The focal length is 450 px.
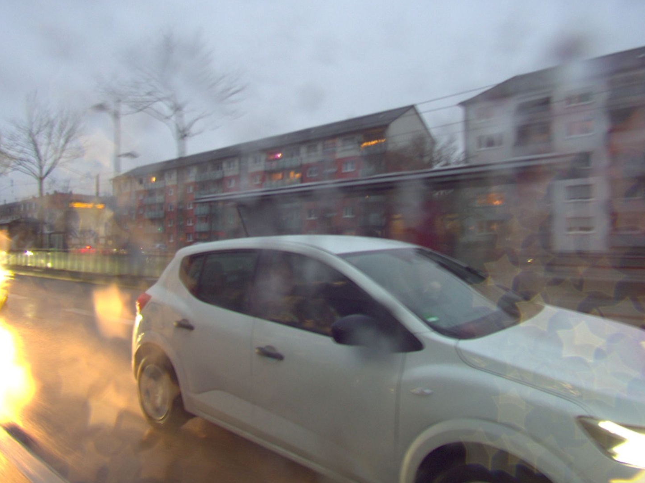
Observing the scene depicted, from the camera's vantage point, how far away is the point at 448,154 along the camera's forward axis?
41.1 meters

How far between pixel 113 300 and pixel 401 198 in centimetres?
759

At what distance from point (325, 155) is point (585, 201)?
28716mm

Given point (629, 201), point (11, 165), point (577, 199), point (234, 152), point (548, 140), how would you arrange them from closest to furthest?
point (11, 165), point (629, 201), point (577, 199), point (548, 140), point (234, 152)

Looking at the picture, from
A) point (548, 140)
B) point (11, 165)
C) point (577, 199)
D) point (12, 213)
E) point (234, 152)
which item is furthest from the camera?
point (234, 152)

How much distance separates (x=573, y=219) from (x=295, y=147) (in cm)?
3288

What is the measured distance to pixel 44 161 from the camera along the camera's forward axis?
2321 centimetres

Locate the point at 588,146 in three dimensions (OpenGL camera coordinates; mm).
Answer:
(21850, 7668, -37877)

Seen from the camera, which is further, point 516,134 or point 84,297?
point 516,134

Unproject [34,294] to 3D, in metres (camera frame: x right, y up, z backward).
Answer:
(-8.37, -1.51, -12.62)

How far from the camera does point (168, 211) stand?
76757mm

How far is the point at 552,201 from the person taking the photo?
1602 inches

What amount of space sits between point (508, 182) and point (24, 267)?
23.4 m

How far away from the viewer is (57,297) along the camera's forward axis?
39.0 feet

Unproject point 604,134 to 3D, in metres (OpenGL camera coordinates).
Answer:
(22.73, 8.42, -37.19)

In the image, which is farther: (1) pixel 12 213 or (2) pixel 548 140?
(1) pixel 12 213

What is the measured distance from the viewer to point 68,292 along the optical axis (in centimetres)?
1285

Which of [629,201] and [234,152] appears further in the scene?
[234,152]

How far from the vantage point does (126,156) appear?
651 inches

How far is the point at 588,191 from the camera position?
3798cm

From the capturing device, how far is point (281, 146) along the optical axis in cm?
5900

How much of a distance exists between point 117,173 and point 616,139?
36969mm

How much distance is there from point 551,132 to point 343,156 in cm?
2189
